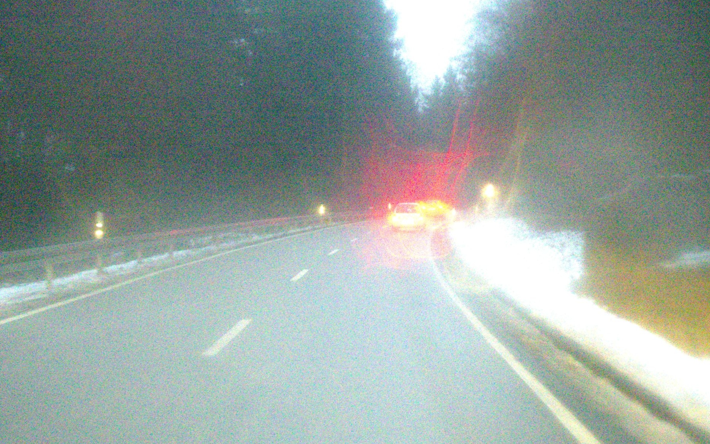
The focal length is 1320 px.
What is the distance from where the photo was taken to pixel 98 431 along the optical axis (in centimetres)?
911

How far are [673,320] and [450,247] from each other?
539 inches

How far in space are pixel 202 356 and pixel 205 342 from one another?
1570mm

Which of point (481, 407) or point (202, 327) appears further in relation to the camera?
point (202, 327)

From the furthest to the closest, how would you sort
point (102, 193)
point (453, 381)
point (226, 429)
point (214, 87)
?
point (214, 87), point (102, 193), point (453, 381), point (226, 429)

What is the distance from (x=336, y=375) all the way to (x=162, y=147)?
44315 millimetres

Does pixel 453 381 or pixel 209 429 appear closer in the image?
pixel 209 429

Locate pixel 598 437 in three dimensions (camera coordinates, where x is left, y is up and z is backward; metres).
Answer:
(-1.63, -1.43, -8.85)

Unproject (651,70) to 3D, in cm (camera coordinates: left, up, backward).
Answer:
(-709, 359, -3161)

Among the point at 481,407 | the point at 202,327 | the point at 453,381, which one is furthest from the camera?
the point at 202,327

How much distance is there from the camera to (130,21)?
41649mm

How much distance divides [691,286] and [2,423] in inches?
247

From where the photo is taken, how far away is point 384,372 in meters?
12.3

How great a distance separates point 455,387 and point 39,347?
5353 millimetres

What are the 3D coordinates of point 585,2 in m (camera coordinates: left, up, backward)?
(-5.61, 5.31, -32.25)

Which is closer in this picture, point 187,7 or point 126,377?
point 126,377

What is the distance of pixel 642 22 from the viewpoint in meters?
31.7

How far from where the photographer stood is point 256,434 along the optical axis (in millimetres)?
8886

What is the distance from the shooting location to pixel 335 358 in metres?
13.2

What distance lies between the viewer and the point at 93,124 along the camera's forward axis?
44.7 m

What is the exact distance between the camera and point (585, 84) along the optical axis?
144 ft

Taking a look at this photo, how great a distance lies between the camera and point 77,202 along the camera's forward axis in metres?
41.8

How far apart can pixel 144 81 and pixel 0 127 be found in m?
10.3
